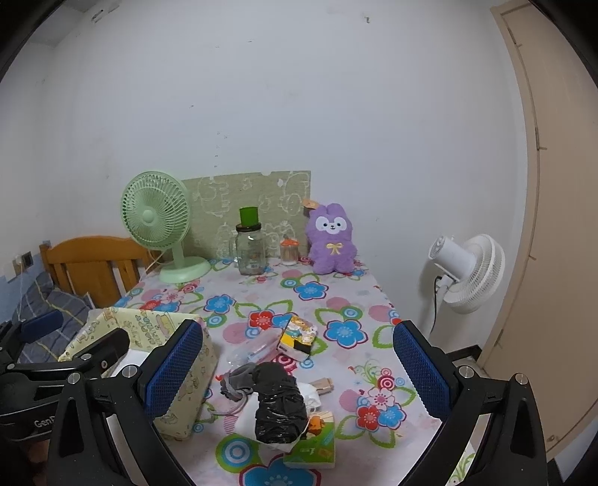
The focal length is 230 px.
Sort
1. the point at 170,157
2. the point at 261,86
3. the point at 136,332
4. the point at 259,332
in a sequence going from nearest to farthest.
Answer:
the point at 136,332 < the point at 259,332 < the point at 261,86 < the point at 170,157

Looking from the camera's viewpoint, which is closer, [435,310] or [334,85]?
[334,85]

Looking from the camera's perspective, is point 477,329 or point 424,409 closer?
point 424,409

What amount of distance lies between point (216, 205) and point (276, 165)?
0.774 feet

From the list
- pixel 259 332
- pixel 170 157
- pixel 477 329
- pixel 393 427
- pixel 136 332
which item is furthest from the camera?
pixel 477 329

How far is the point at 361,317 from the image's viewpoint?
1.457ft

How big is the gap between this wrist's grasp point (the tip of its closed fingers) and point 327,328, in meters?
0.31

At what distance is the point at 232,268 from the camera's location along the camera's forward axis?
0.69 m

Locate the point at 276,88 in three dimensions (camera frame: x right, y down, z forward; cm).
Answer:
(-6.4, -52.7, 58.4)

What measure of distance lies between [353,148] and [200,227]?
1.875ft

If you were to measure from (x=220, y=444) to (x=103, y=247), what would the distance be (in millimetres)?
917

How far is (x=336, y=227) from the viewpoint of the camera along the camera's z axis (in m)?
0.65

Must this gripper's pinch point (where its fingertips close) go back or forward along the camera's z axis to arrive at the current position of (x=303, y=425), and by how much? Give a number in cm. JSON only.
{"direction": "forward", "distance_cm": 5.0}

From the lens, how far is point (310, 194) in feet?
2.34

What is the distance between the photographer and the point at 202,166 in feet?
2.19

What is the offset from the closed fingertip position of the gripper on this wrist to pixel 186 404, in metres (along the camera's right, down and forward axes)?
(-0.130, 0.137, 0.077)

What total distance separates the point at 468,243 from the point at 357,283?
483 mm

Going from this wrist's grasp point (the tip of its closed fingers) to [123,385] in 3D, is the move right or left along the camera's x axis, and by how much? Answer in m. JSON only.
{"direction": "left", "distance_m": 0.063}

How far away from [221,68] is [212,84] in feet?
0.22

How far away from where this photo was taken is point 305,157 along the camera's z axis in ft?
2.20

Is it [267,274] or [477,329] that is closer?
[267,274]

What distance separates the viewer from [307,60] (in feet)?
1.79

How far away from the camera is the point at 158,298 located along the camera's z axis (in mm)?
522

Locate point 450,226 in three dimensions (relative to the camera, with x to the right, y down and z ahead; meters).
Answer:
(0.605, -0.115, 0.754)

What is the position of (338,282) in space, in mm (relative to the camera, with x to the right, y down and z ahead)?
(107, 68, 590)

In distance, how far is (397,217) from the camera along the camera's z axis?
0.74m

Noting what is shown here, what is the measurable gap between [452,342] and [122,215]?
1531 mm
